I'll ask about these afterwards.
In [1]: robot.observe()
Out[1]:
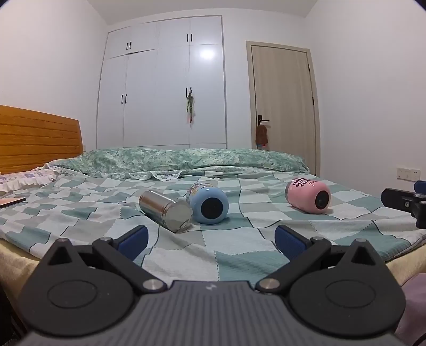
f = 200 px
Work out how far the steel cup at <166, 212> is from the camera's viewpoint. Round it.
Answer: around 1ft
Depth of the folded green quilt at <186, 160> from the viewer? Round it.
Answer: around 4ft
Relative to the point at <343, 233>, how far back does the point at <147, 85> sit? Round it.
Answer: around 6ft
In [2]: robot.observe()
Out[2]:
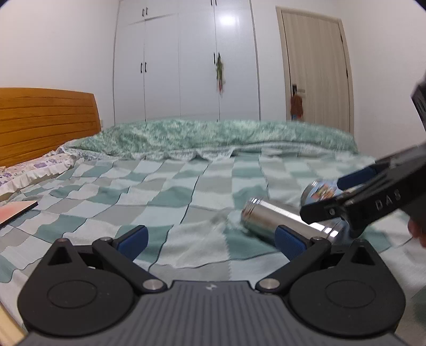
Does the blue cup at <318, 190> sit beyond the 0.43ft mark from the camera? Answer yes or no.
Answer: yes
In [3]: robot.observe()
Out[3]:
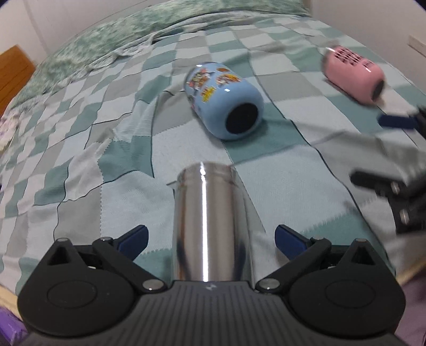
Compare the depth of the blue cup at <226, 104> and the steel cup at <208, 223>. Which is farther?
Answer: the blue cup
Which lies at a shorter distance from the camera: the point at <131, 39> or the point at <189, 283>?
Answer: the point at <189, 283>
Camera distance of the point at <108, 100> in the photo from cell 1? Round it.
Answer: around 7ft
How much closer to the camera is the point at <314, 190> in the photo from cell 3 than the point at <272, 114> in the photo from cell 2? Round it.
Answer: 6ft
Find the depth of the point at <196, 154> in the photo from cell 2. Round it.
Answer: around 3ft
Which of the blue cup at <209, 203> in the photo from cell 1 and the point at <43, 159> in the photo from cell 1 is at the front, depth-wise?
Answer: the blue cup at <209, 203> in the photo from cell 1
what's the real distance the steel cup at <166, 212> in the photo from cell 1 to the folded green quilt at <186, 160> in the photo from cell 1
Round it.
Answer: around 3ft
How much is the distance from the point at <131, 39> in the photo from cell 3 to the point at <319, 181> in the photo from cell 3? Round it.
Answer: around 3ft
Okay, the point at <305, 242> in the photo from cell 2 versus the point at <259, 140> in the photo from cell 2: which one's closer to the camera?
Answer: the point at <305, 242> in the photo from cell 2
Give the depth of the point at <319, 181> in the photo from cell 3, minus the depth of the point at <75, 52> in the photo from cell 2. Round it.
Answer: -4ft
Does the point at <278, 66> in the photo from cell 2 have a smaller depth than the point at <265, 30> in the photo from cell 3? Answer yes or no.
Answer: no
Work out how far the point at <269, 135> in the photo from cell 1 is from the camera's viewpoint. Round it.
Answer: around 8ft
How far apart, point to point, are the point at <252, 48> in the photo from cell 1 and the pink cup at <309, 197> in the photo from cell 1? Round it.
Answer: around 8ft
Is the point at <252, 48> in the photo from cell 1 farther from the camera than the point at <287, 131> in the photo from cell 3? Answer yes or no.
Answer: yes
